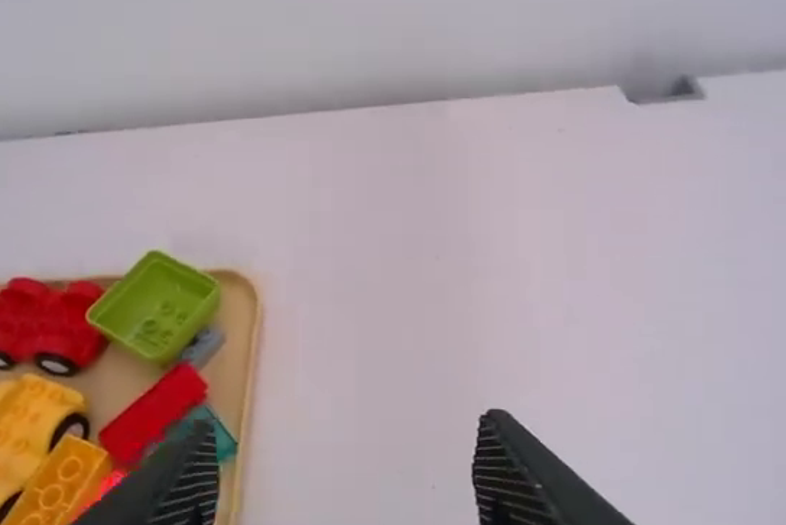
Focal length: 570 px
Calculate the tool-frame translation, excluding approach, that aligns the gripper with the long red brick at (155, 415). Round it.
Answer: left: 4 inches; down: 6 inches
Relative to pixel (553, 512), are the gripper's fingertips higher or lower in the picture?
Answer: higher
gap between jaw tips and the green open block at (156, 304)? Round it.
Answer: approx. 12 inches
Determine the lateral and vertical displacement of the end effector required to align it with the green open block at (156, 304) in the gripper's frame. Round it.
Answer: left: 5 inches; down: 5 inches
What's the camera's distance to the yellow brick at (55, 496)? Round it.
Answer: approx. 12 inches
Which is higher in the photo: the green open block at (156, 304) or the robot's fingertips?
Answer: the green open block at (156, 304)
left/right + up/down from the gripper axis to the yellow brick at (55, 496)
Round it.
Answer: left: 6 inches; down: 7 inches
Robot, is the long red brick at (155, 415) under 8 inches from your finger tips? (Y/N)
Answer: N
